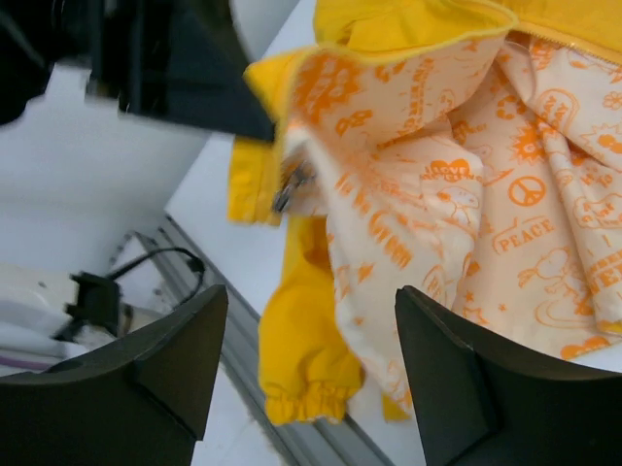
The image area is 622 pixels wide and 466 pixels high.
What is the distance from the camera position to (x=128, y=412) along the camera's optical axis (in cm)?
7.0

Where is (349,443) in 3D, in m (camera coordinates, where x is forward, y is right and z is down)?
(0.356, 0.029, 0.193)

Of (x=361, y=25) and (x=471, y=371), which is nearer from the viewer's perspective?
(x=471, y=371)

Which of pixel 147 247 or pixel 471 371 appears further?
pixel 147 247

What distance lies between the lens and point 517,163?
0.356 m

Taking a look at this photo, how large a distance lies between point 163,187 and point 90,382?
33.51 inches

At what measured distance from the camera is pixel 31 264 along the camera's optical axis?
2.455ft

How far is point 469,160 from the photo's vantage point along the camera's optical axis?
0.308 metres

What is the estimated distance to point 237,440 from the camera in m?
0.433

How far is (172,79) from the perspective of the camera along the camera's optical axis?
208 millimetres

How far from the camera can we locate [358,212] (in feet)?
0.691

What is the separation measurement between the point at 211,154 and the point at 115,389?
2.359ft

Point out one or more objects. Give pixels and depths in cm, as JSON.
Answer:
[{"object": "sleeve cuff", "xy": [303, 403], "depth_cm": 34.2}]

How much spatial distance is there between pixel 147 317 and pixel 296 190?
0.423 meters

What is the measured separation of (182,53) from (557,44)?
32.3 cm

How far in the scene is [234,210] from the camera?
0.701 ft

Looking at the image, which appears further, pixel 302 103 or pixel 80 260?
pixel 80 260

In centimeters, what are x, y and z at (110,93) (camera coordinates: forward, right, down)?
(20.3, -11.2, -7.7)
